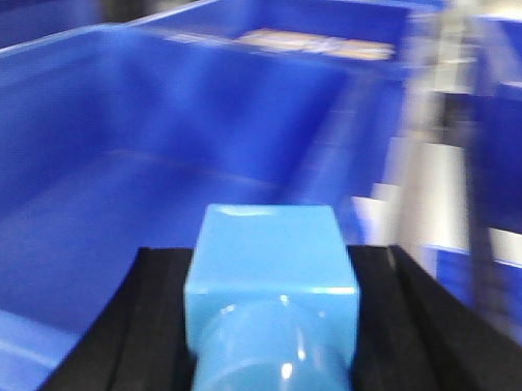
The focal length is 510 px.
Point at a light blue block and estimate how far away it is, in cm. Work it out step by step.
Position in the image: (272, 291)
Opposite edges: (185, 307), (357, 307)
Size in the image = 357 - 185 = 172 px
True size: about 2.8 cm
Distance = focal length * true size / size in the image = 510 * 2.8 / 172 = 8.3 cm
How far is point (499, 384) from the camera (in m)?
0.067
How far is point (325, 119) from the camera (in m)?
0.548
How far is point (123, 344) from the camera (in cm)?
7.9
